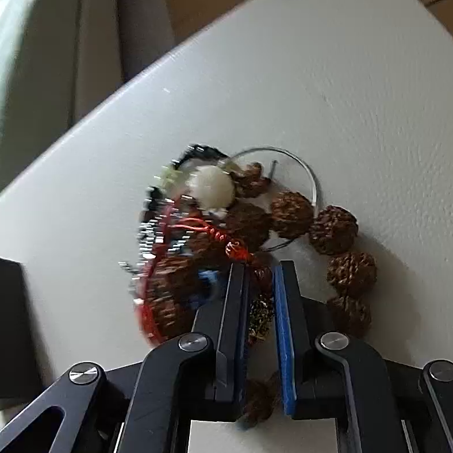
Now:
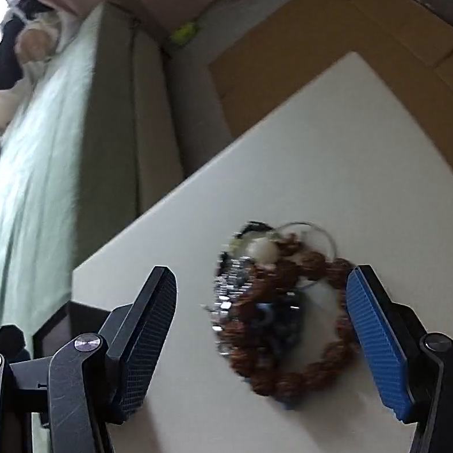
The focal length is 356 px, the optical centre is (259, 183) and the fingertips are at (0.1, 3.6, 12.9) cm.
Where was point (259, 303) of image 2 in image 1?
[201, 270]
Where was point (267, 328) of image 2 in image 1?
[211, 308]
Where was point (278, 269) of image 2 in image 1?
[232, 217]
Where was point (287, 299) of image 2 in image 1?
[245, 265]
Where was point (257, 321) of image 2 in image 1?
[199, 297]
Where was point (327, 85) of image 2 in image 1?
out of view
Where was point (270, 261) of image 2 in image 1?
[221, 204]
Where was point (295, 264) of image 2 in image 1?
[262, 211]
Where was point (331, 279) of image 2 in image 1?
[314, 239]
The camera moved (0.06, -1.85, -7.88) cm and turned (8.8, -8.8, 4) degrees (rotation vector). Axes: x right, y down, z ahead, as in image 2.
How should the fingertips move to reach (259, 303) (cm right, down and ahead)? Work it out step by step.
Same point in image 1: (201, 270)
Lens distortion: too large to triangulate
Depth ≈ 20.2 cm
Right of the camera ≈ 0.0 cm
Down from the camera ≈ 7.1 cm
From the fingertips = (right, down, depth) - fingertips = (0.0, 7.1, 20.2) - (0.1, 3.6, 12.9) = (-0.1, 3.5, 7.3) cm
Between the fingers? no
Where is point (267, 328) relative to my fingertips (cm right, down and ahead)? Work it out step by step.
Same point in image 1: (211, 308)
Lens distortion: too large to triangulate
Depth ≈ 20.2 cm
Right of the camera ≈ 0.5 cm
Down from the camera ≈ 8.7 cm
From the fingertips = (right, down, depth) - fingertips = (0.5, 8.7, 20.2) - (0.1, 3.6, 12.9) = (0.4, 5.1, 7.3) cm
Between the fingers? no
